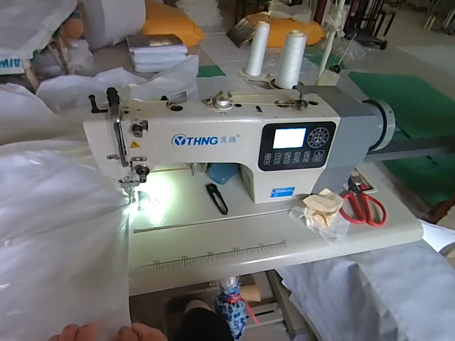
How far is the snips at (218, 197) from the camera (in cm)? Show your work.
Opposite edges: (209, 183), (225, 215)
True size ≈ 8.3 cm
Size in pixels = √((225 - 209)² + (215 - 183)²) = 36 px
Focal length ≈ 270 px
Distance from the camera = focal length × true size / size in pixels = 270 × 8.3 / 36 = 62.2 cm
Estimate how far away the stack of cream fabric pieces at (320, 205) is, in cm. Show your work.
Opposite edges: (332, 191), (311, 220)
True size ≈ 8.2 cm
Size in pixels = √((332 - 311)² + (220 - 191)²) = 36 px
Distance from the camera = focal length × true size / size in pixels = 270 × 8.2 / 36 = 61.5 cm
